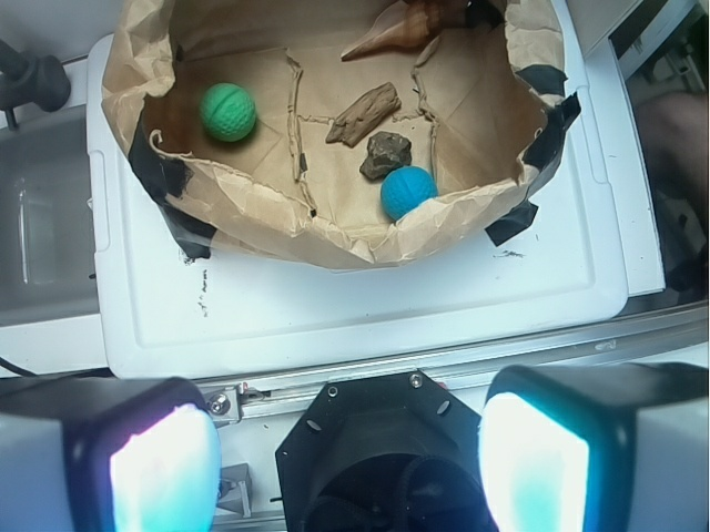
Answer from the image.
Query: Guess how far the blue ball at column 406, row 192 is from the lens. [millimeters] Roughly is fine. Reply in plain English.
Result: Around 249 mm.
Query: What's the z-distance of pixel column 379, row 257 from the camera (millimeters)? Roughly is fine. Reply in plain English.
Result: 155 mm or so.
Query: depth of pixel column 262, row 378
[millimeters] Roughly is fine. Reply in plain English.
Result: Somewhere near 277 mm.
Query: How far from the camera would you say pixel column 328, row 198 is (millimeters)? Roughly is fine. Reply in plain English.
Result: It's roughly 285 mm from the lens.
Query: I'd like the distance from the camera to pixel column 270, row 118. [millimeters] Roughly is fine. Reply in plain English.
Result: Close to 287 mm.
Query: does pixel column 74, row 272 sit further than 100 mm away from the lens
Result: yes
Query: Quick one: depth of pixel column 32, row 130 (millimeters)? Roughly is fine. Reply in plain English.
Result: I'd estimate 309 mm.
Query: From this vantage point, how far off is pixel column 554, row 292 (millimeters)? Roughly is fine. Reply in plain English.
Result: Approximately 278 mm.
